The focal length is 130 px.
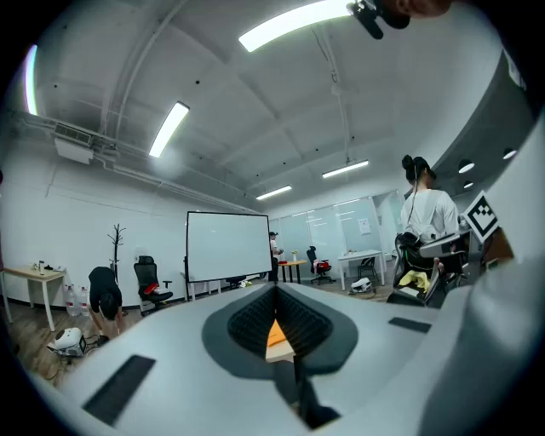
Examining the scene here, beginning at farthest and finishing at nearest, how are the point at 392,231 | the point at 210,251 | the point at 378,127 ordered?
the point at 392,231 → the point at 378,127 → the point at 210,251

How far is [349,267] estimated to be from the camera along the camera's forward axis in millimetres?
3447

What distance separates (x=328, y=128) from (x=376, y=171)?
2257mm

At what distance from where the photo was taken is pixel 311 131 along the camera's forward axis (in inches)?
107.57

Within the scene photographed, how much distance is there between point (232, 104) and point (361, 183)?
4168mm

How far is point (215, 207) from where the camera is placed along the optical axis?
4026 mm

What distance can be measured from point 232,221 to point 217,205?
2696 millimetres

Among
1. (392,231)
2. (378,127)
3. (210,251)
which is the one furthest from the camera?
(392,231)

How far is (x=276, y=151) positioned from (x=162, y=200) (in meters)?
3.32

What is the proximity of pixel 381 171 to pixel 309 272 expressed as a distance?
4120 millimetres

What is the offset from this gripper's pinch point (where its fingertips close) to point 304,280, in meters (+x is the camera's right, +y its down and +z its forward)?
(1.081, 2.023, 3.961)

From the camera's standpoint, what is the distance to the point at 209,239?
61.43 inches

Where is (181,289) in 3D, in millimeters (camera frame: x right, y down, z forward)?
(-2265, 1736, 2586)

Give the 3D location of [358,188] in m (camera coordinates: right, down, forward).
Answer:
(2.782, -1.018, 3.665)

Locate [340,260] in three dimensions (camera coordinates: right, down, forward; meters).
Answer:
(1.547, 0.924, 2.666)

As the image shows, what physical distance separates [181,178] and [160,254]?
2121 mm

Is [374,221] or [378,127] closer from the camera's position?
[378,127]

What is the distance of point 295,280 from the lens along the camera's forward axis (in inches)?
157.41

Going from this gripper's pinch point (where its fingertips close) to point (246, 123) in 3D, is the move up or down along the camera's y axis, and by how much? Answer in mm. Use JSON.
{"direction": "up", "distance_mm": 2167}

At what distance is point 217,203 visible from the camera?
3.84m

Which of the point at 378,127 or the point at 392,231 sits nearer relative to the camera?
the point at 378,127

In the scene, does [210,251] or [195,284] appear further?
[195,284]

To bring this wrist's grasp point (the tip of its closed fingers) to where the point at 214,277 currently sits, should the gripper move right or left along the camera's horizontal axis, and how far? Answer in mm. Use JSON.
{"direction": "left", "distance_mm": 749}

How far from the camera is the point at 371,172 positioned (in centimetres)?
344.1

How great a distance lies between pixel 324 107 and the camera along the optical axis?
2086 millimetres

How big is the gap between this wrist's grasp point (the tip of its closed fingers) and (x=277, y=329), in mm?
629

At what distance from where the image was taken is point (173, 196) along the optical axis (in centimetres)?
293.9
